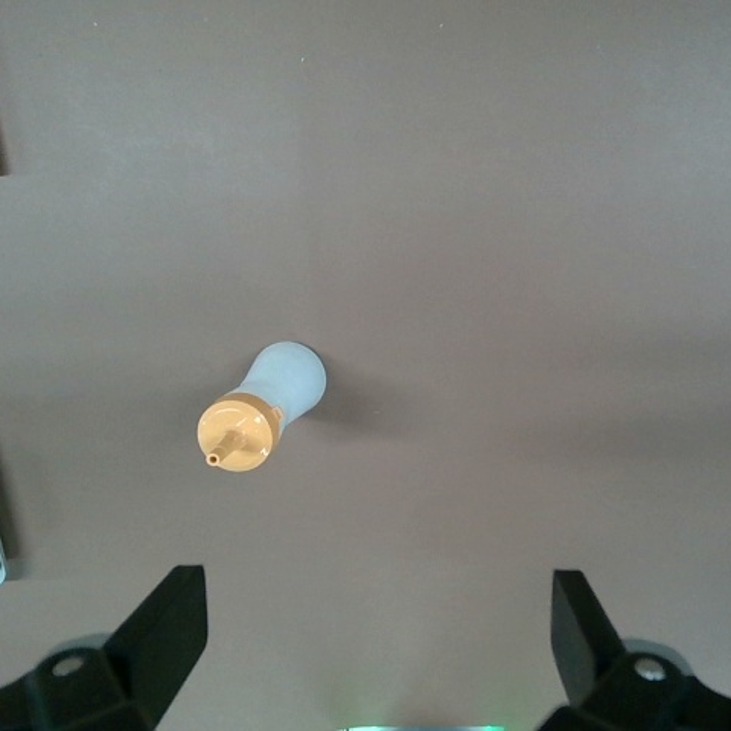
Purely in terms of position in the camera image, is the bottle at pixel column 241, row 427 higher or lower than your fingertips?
higher

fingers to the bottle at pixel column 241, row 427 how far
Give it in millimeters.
263 millimeters

